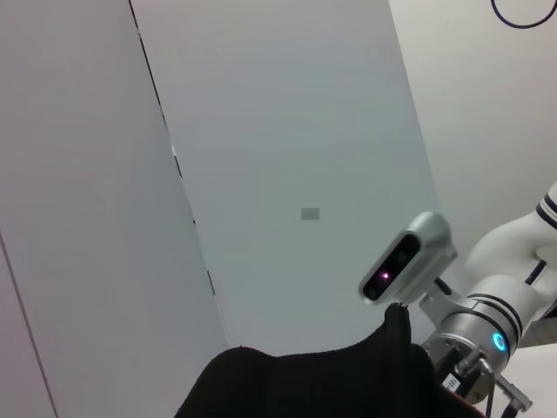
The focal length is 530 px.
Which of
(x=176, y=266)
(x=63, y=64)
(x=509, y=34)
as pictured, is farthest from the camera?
(x=509, y=34)

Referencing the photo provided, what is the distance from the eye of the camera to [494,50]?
7.364 feet

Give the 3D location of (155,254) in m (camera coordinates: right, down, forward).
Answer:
(-0.173, 0.063, 0.781)

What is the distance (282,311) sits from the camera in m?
0.907

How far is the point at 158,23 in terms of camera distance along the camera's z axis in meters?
0.891

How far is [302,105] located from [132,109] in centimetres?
26.5

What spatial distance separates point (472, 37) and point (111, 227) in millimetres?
2027

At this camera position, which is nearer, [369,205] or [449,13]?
[369,205]

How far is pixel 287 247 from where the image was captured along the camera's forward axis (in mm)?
890

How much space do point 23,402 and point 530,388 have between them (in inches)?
22.66

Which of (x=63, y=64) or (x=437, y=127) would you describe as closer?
(x=63, y=64)

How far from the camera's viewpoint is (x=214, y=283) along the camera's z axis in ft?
3.049

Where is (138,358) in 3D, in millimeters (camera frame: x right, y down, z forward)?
(-171, 188, 684)

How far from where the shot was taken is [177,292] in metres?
0.814

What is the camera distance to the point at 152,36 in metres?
0.896

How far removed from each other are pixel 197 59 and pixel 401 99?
338mm

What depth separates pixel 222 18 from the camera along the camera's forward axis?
865mm

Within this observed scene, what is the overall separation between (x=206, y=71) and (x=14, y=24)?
1.089 feet

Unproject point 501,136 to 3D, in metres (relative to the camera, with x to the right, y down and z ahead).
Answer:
(0.984, -0.325, 2.302)

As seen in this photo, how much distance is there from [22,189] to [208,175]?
1.250 feet

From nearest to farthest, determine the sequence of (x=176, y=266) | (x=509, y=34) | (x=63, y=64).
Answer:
(x=63, y=64) < (x=176, y=266) < (x=509, y=34)

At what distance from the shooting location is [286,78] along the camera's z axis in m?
0.852

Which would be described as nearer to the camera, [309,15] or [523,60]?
[309,15]
